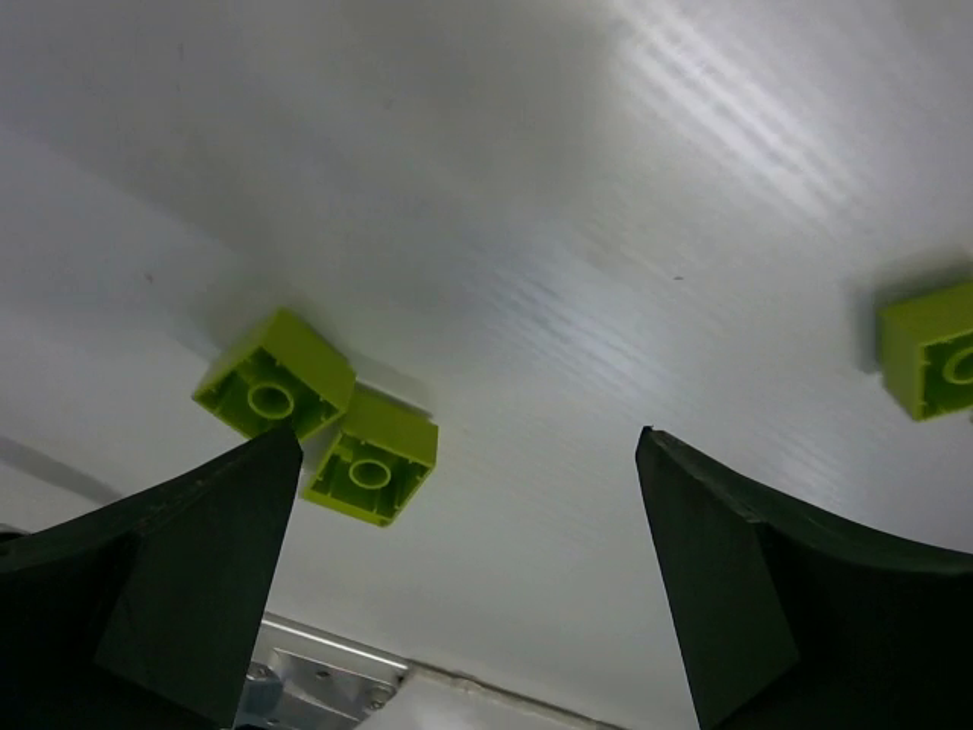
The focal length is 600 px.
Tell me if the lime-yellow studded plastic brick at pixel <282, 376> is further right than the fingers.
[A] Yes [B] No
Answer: [B] No
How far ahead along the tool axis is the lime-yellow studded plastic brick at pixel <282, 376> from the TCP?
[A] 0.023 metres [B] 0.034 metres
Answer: [A] 0.023 metres
